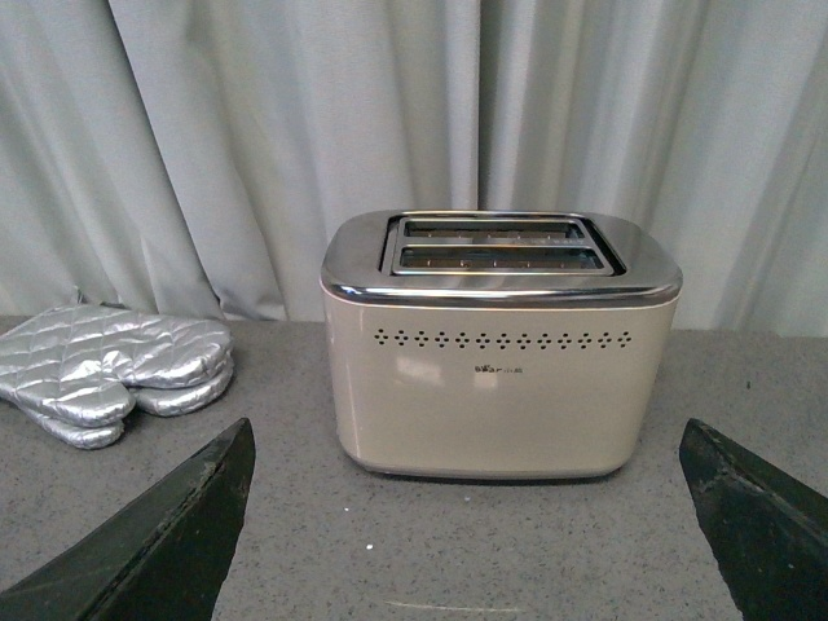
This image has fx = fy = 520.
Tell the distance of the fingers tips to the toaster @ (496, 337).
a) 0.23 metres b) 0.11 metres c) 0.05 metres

a)

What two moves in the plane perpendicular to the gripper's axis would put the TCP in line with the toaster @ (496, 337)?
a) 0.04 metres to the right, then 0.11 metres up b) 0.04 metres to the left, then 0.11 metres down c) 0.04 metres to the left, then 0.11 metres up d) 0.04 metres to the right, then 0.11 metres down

d)

